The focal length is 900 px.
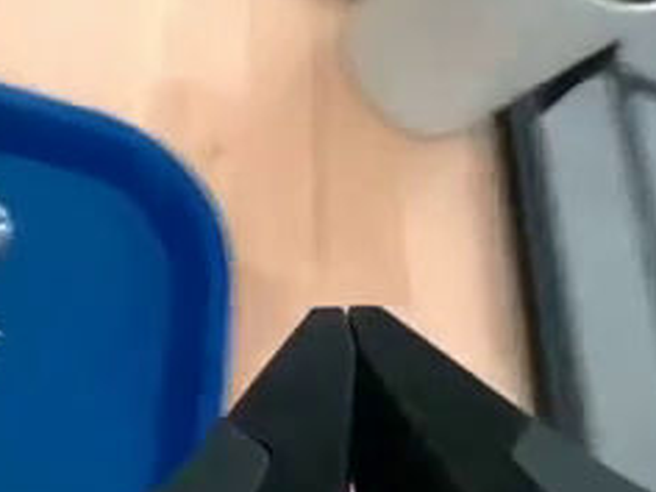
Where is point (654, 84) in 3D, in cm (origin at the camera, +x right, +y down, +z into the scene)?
(82.2, -41.2, 232.3)

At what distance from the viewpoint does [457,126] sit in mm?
492

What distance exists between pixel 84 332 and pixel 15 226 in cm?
5.2

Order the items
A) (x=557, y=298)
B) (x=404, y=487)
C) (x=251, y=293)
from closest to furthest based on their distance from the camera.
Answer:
1. (x=404, y=487)
2. (x=251, y=293)
3. (x=557, y=298)

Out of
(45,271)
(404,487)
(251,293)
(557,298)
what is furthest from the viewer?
(557,298)

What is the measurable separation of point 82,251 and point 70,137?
0.048 metres

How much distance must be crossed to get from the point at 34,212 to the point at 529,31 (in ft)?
0.753

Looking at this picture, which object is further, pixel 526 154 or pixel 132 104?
pixel 526 154

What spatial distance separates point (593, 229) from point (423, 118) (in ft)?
5.131

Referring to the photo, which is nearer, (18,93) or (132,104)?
(18,93)

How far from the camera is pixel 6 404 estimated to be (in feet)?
1.059

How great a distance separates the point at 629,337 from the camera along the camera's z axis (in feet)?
6.094

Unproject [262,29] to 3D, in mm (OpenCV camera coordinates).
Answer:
(-36, -116, 475)

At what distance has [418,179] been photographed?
48.0 cm

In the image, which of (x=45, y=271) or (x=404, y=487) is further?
(x=45, y=271)

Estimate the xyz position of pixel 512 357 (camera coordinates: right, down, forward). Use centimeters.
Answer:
(9.0, 5.4, 45.5)

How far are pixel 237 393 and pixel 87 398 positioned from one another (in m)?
0.063

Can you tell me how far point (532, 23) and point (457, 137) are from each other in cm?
11.7

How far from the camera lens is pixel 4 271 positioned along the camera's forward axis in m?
0.344

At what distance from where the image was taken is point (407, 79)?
46.1 cm

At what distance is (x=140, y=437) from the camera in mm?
343

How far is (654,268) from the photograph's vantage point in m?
1.996

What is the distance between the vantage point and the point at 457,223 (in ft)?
1.571
